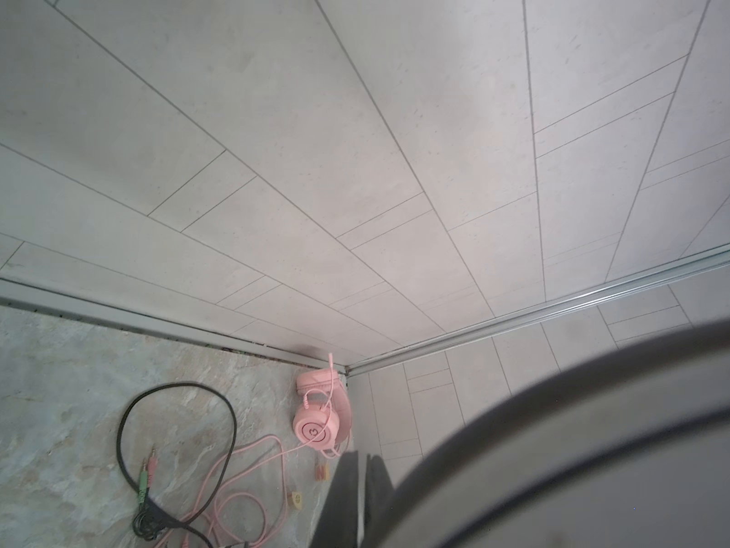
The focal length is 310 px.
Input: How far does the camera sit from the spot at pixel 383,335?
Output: From the lens, the spot at pixel 383,335 is about 812mm away.
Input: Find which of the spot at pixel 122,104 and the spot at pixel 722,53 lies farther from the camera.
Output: Measured from the camera, the farther of the spot at pixel 122,104 and the spot at pixel 722,53 is the spot at pixel 722,53.
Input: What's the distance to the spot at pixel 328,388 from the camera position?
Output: Relative to the camera, the spot at pixel 328,388 sits at a depth of 678mm.
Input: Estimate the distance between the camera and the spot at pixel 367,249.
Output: Seen from the camera, the spot at pixel 367,249 lies at a depth of 460mm.
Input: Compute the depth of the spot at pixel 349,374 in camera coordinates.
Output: From the lens, the spot at pixel 349,374 is about 988mm away.
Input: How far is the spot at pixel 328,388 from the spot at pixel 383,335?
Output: The spot at pixel 328,388 and the spot at pixel 383,335 are 206mm apart.
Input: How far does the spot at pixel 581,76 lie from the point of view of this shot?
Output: The camera sees the spot at pixel 581,76 at a depth of 281mm.
